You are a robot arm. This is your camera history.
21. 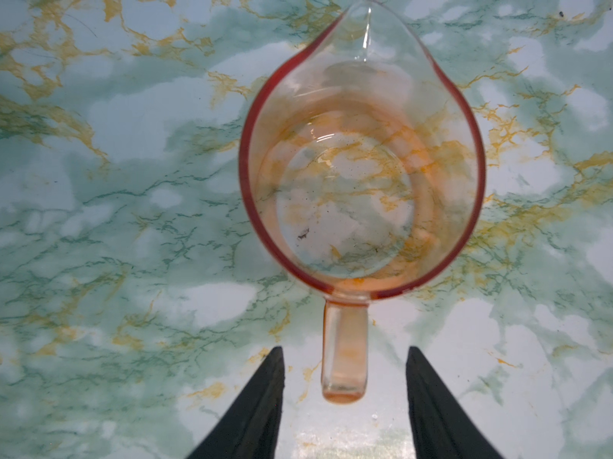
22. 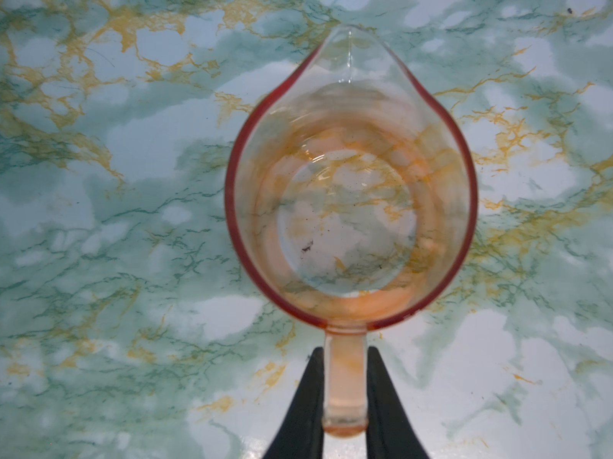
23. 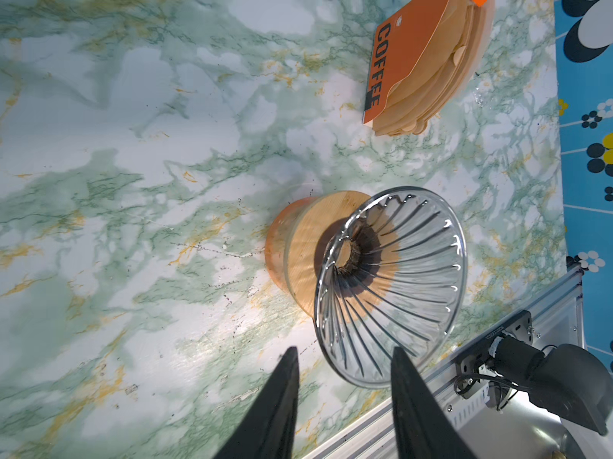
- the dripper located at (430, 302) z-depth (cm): 17.3
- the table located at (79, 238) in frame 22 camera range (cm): 18.4
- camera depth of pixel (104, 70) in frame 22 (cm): 19.2
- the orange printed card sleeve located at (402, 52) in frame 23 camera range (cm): 24.1
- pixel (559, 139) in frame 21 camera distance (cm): 15.0
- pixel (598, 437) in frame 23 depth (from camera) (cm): 27.7
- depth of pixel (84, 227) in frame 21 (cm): 17.2
